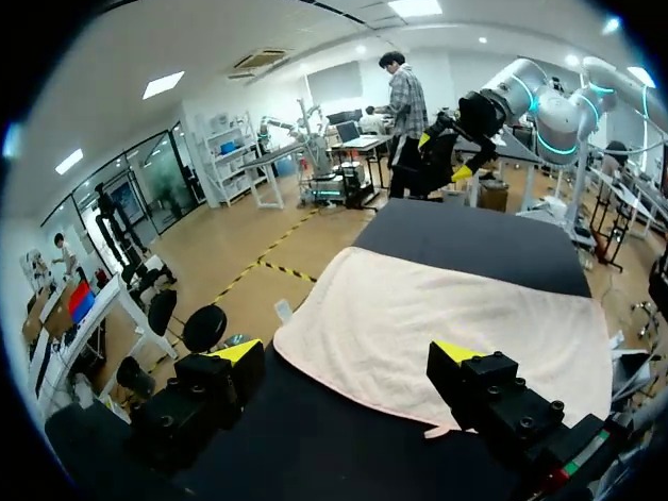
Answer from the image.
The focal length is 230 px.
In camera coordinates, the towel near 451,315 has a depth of thirty-six centimetres.
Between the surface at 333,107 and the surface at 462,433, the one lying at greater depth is the surface at 333,107.
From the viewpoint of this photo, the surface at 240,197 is three hundred eighty-two centimetres away.
